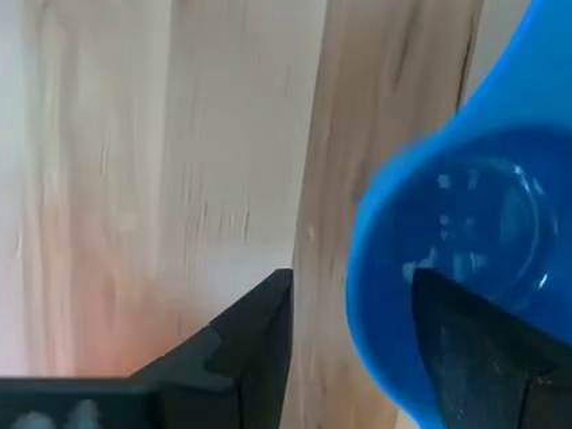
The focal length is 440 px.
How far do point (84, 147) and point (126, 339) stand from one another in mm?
65

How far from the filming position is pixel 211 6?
4.99 inches

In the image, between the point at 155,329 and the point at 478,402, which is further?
the point at 155,329

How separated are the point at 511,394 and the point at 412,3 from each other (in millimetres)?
106

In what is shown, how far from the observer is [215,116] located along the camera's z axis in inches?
5.26

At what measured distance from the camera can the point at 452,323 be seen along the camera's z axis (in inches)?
3.11

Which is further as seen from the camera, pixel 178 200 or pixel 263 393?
pixel 178 200

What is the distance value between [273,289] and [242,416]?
0.111 feet

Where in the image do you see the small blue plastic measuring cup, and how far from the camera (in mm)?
(518, 252), 122 mm

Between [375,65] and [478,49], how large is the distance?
30mm

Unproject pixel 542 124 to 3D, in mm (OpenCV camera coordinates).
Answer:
(51, -18, 83)

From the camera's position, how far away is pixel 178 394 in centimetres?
4.0

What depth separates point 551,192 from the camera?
11.2 centimetres

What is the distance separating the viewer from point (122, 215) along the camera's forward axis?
0.143m

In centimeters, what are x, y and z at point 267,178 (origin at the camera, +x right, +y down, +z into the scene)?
(-0.5, -1.1, 13.7)

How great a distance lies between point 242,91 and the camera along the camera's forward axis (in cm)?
13.1

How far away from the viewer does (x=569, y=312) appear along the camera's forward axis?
111mm

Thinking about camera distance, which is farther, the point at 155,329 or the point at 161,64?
the point at 155,329
